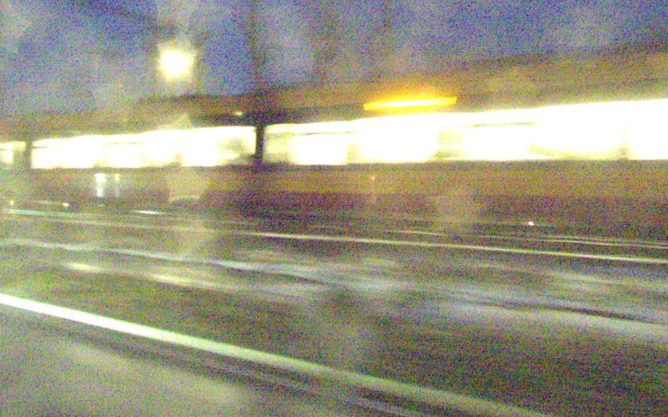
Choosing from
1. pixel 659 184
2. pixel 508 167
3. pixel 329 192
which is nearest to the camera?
pixel 659 184

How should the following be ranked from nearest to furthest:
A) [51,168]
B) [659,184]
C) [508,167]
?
[659,184] < [508,167] < [51,168]

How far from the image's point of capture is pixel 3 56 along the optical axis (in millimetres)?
15421

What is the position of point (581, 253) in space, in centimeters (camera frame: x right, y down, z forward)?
(310, 55, 919)

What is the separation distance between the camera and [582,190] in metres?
13.6

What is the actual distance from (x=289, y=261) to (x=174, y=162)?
10.2 m

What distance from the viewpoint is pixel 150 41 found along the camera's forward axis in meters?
76.3

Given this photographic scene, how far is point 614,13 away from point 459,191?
439 centimetres

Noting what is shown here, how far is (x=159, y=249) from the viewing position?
11.8 meters

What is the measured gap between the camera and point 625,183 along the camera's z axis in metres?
13.2

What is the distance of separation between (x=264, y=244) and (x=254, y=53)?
185 feet

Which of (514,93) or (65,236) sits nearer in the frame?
(65,236)

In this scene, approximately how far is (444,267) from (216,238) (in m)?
4.23

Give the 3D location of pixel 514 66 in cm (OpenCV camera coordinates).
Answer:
(363, -285, 1428)

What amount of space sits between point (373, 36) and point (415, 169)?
30344 millimetres

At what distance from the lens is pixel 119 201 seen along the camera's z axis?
2079cm

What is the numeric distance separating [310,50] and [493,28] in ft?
168

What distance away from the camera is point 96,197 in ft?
70.4

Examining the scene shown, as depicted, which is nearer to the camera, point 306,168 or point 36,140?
point 306,168

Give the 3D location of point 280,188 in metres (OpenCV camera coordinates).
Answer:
(-1.42, -0.50, 17.33)

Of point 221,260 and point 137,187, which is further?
point 137,187

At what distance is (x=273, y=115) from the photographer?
17634 millimetres

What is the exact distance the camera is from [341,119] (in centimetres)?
1641
